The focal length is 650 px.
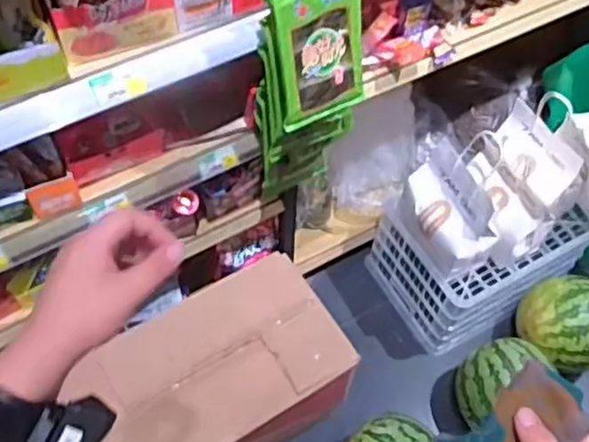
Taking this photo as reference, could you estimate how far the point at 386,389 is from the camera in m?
1.828

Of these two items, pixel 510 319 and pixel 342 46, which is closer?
pixel 342 46

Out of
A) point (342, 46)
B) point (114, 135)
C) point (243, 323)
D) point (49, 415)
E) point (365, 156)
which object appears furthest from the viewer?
point (365, 156)

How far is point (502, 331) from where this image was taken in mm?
1876

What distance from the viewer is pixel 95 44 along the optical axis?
0.873 metres

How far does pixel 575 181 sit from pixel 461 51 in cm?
49.7

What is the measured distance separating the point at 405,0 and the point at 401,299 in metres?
0.875

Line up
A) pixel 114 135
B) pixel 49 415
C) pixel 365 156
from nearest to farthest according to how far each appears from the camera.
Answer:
pixel 49 415 < pixel 114 135 < pixel 365 156

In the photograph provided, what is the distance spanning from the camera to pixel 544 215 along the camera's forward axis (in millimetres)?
1475

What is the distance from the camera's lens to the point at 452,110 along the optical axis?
184.3cm

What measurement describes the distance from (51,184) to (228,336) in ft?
2.011

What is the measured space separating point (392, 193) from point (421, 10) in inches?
24.04

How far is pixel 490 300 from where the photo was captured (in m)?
1.682

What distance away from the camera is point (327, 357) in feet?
4.689

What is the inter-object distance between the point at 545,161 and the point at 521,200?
0.453 ft

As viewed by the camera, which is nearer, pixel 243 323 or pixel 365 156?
pixel 243 323

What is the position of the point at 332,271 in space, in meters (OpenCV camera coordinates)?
(0.113, 0.150, 1.932)

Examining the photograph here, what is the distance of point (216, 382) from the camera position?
4.621ft

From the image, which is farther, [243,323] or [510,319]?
[510,319]

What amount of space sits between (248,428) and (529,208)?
80.1 cm

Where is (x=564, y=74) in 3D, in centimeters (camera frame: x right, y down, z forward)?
(73.2, -39.5, 175.5)

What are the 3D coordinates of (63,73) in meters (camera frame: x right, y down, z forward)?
(-0.299, -0.191, 0.862)

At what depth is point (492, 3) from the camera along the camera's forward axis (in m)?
1.366
